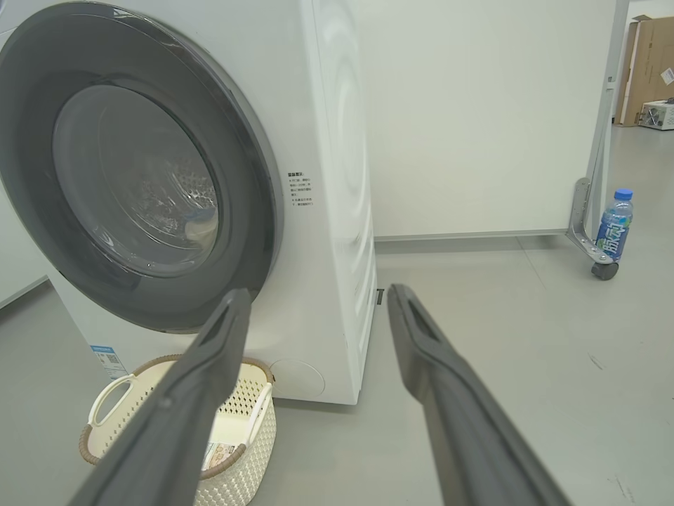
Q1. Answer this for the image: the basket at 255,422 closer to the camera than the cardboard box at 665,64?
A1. Yes.

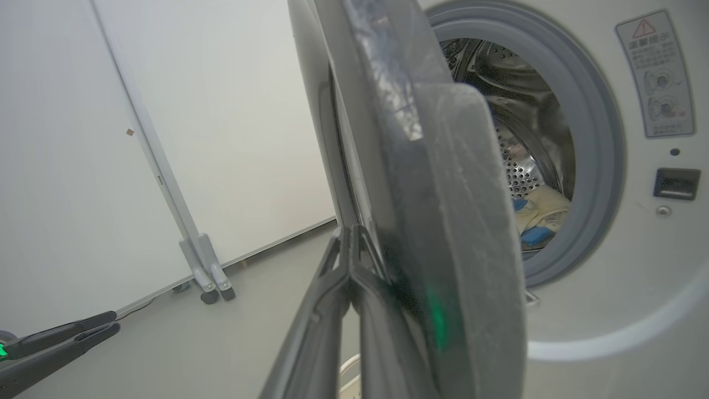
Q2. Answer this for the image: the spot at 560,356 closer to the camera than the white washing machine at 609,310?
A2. No.

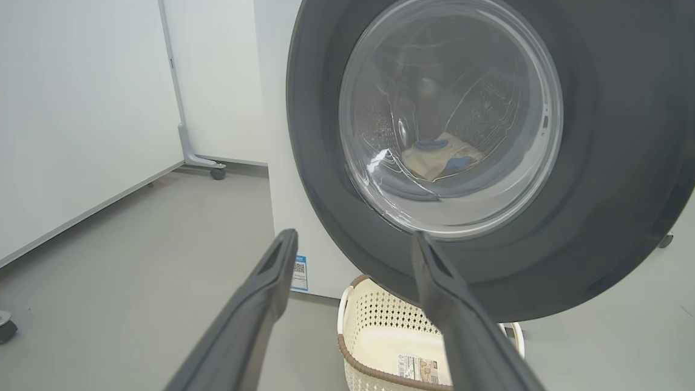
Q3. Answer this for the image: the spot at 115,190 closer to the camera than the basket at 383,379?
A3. No.

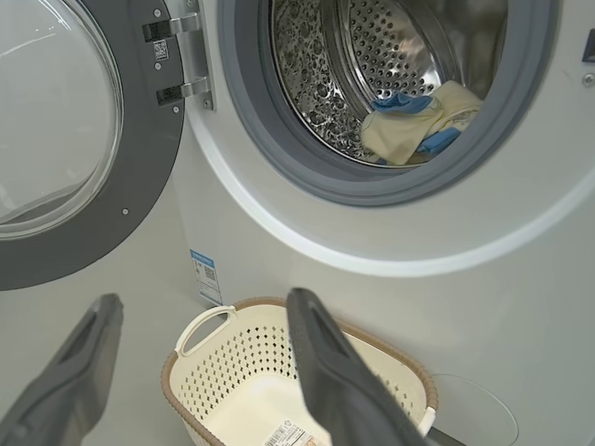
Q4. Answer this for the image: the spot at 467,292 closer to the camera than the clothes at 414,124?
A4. Yes.

